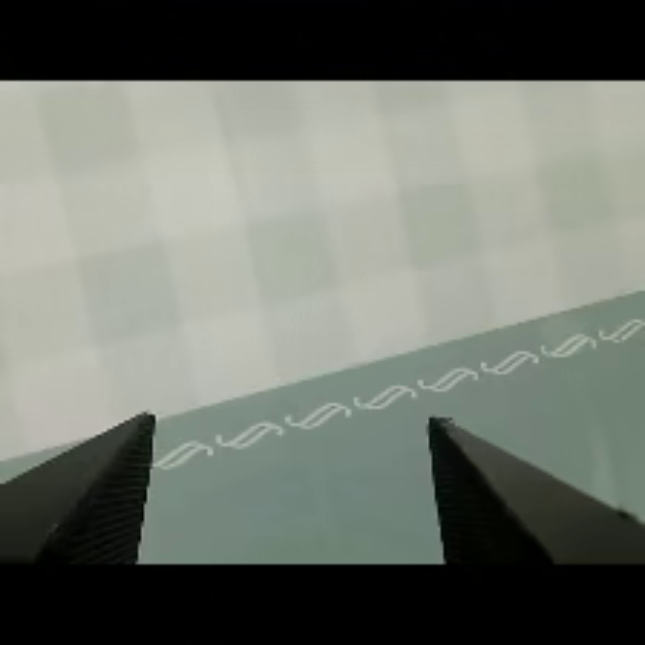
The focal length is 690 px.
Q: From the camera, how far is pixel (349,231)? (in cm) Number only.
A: 33.7
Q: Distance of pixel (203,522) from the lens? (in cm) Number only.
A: 32.4
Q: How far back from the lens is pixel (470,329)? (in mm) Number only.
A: 353
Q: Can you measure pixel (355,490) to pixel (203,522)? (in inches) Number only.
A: 3.0
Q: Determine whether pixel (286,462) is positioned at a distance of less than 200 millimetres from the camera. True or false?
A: False
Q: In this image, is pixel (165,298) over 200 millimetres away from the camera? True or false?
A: True
